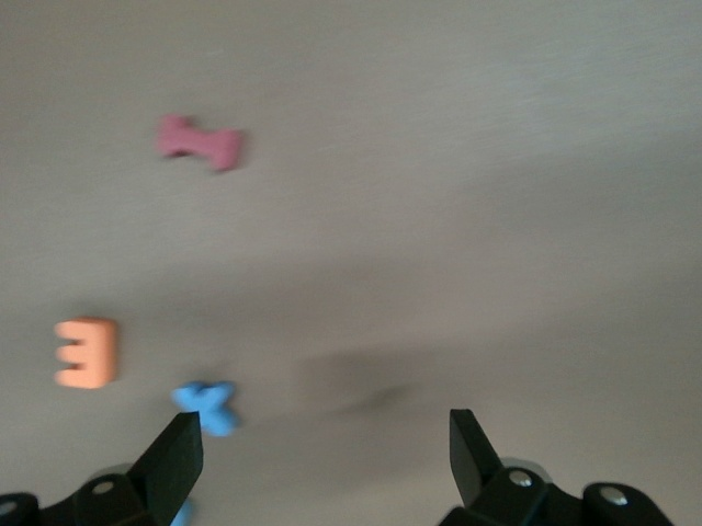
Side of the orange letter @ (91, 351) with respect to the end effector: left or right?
Left
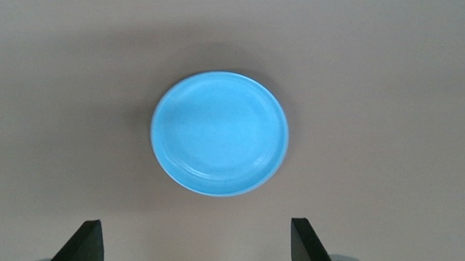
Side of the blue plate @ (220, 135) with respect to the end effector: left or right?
Right
